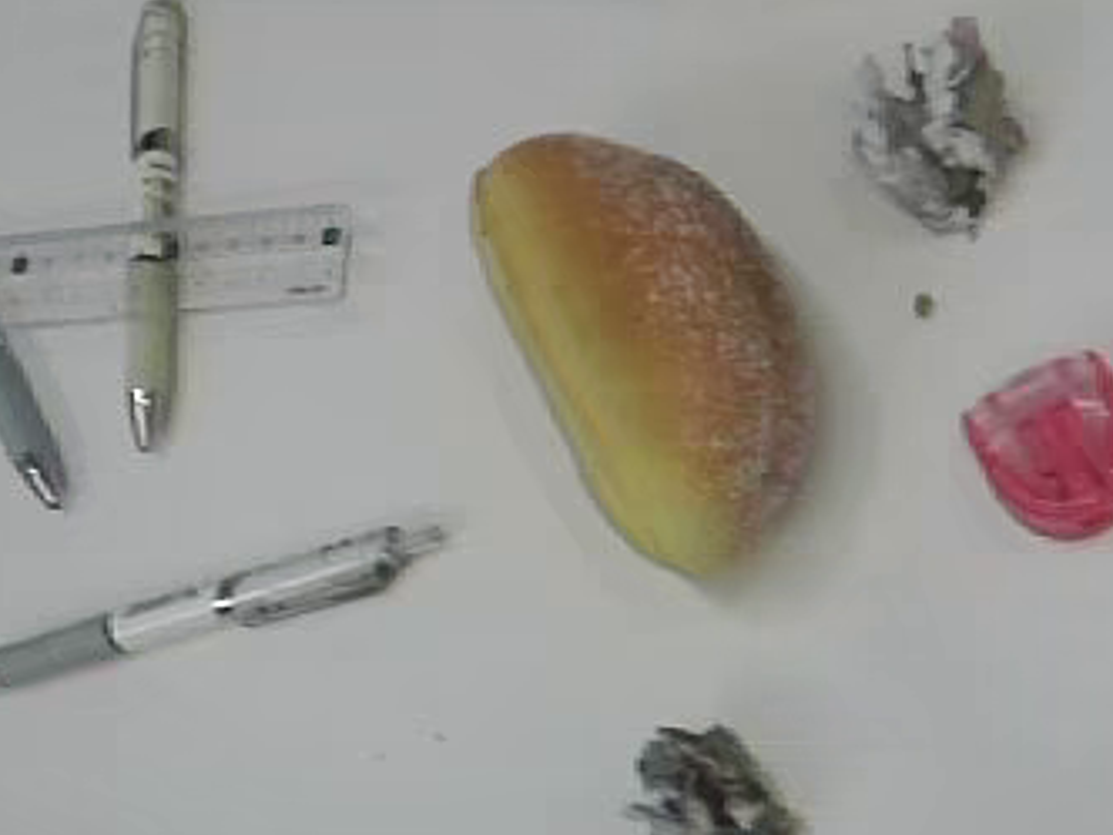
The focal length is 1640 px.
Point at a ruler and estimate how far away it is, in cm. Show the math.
Pixel: (249, 259)
Edge pixels: (99, 228), (107, 318)
Size in the image = √((107 - 99)² + (318 - 228)²) = 90 px
Actual size ≈ 2.7 cm
Depth = focal length × actual size / size in the image = 1640 × 2.7 / 90 = 49.2 cm
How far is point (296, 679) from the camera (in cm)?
43.6
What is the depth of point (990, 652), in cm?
38.5
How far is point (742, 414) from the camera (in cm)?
36.4
